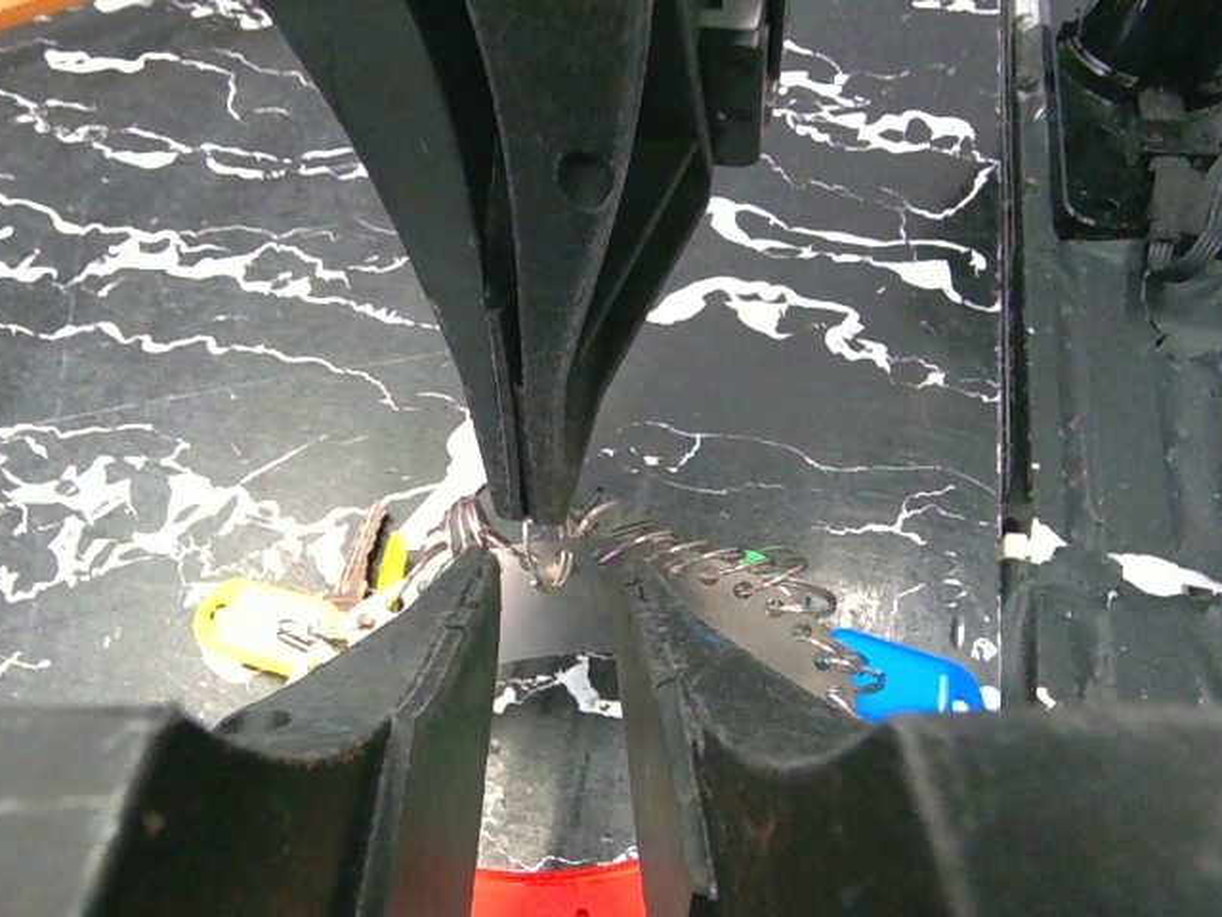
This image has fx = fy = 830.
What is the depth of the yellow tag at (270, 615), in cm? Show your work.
Physical span ≈ 2.2 cm
Edges: (257, 667), (279, 586)
Span in pixels = √((279 - 257)² + (667 - 586)²) = 84 px
Depth = focal length × physical span / span in pixels = 830 × 2.2 / 84 = 21.7 cm
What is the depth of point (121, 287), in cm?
30.5
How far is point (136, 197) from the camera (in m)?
0.329
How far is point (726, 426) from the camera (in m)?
0.261
